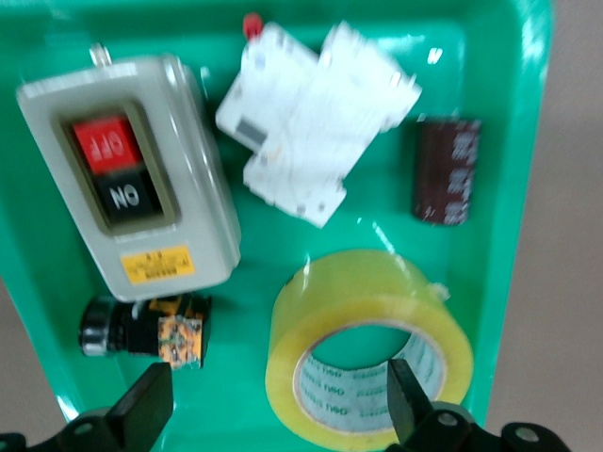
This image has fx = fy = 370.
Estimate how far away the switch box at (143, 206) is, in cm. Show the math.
Real span ≈ 9.6 cm
Opposite edges: (99, 65), (171, 294)
Span in the image = √((171 - 99)² + (294 - 65)²) = 240 px
Depth = focal length × real span / span in the image = 370 × 9.6 / 240 = 14.8 cm
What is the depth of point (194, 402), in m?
0.255
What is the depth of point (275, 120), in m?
0.152
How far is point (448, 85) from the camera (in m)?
0.177
